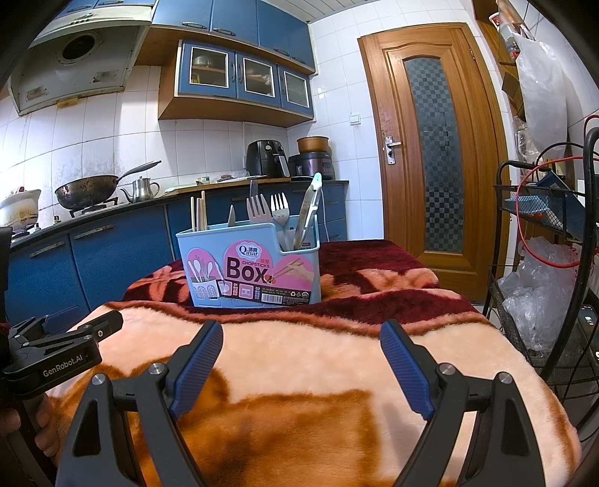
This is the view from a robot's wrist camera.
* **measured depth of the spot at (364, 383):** 14.9 centimetres
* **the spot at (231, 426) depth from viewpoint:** 11.8 centimetres
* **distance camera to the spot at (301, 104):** 141.9 centimetres
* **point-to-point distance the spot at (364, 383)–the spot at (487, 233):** 139.9 centimetres
